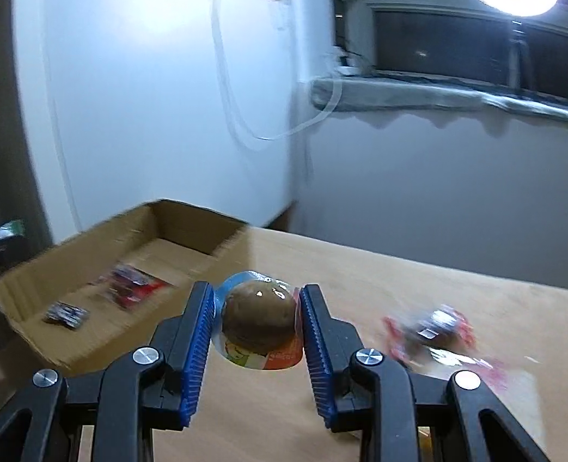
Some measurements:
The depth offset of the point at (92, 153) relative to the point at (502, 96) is -10.5 in.
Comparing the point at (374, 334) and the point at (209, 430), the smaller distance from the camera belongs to the point at (209, 430).
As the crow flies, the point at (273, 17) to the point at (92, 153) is 20.8 in.
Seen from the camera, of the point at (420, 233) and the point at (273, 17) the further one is the point at (420, 233).
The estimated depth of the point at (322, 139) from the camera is 32.2 in.
